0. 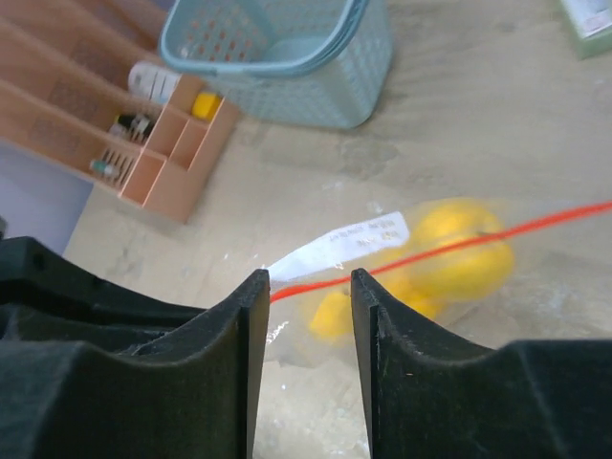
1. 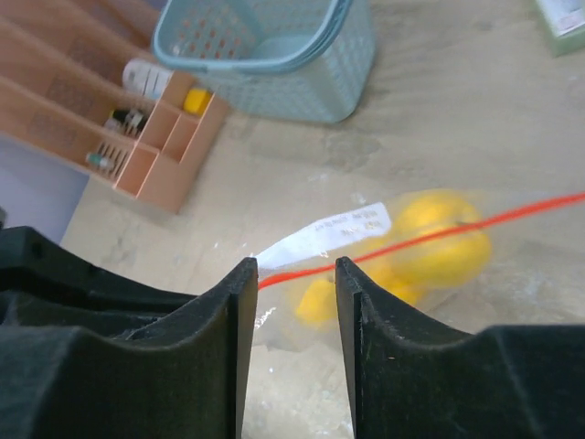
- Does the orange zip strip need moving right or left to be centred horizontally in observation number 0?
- Left.
